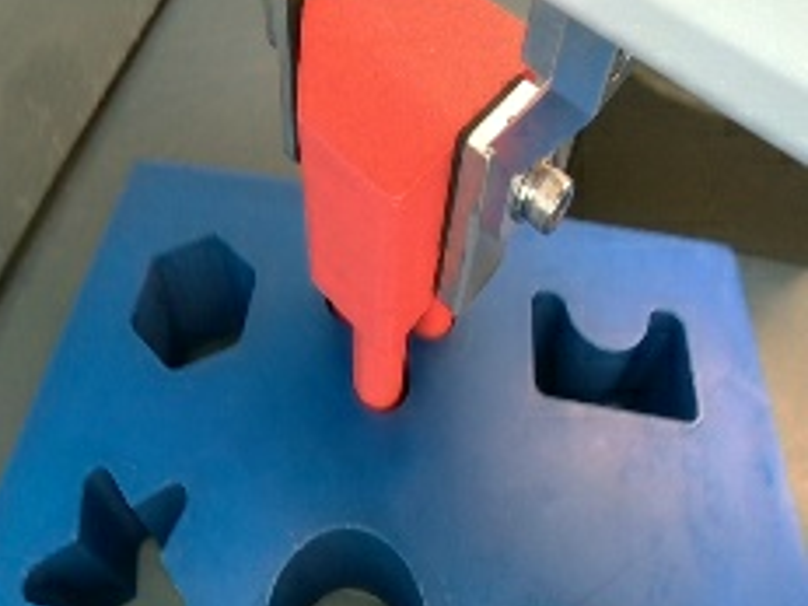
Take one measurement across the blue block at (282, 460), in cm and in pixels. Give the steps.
True size: about 22.8 cm
Edges: (12, 460), (778, 460)
Apparent size = 778 - 12 = 766 px
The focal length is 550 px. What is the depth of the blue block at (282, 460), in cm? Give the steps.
Depth = focal length * true size / apparent size = 550 * 22.8 / 766 = 16.4 cm
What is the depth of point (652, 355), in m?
0.196
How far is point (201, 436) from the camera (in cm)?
16.6
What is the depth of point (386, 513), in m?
0.155
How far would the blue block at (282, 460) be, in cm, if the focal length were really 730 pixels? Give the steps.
Depth = focal length * true size / apparent size = 730 * 22.8 / 766 = 21.7 cm
